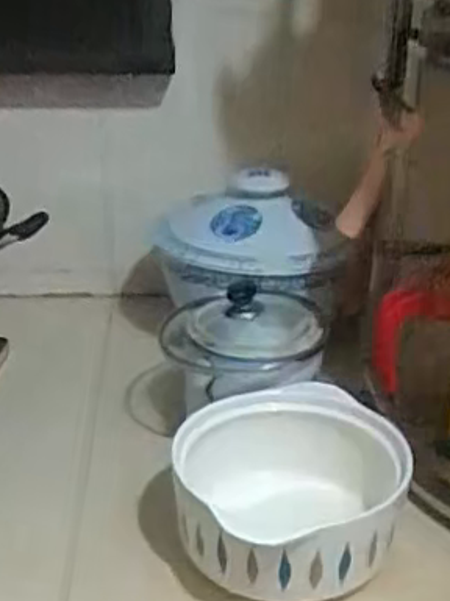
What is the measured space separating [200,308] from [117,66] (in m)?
0.29

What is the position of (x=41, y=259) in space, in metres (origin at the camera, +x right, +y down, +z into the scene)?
(-0.216, -0.048, 1.077)

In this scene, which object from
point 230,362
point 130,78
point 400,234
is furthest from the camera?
point 130,78

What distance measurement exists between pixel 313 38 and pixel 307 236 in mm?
208

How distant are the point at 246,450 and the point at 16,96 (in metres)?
0.51

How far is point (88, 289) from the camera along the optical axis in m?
1.08

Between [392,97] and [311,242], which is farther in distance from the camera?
[311,242]

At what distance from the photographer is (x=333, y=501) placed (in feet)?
2.37

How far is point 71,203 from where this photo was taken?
1143mm

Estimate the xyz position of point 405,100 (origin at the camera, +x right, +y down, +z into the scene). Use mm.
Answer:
(144, -160, 724)

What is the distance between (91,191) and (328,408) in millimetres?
517

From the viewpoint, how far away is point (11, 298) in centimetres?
106.9

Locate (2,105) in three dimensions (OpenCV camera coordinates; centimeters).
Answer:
(-25.1, -22.0, 104.0)

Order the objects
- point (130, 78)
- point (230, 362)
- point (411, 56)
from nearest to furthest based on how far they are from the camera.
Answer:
point (411, 56) < point (230, 362) < point (130, 78)

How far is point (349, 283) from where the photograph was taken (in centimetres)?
85.7

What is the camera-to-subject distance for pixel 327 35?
0.92 meters

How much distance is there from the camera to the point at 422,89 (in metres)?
0.71

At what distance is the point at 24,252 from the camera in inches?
42.04

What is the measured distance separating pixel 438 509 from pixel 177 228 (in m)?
0.40

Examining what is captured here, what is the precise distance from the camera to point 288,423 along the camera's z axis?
2.401ft

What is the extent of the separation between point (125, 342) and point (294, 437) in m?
0.31

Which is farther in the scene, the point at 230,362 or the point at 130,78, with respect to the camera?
the point at 130,78

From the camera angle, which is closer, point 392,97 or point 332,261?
point 392,97
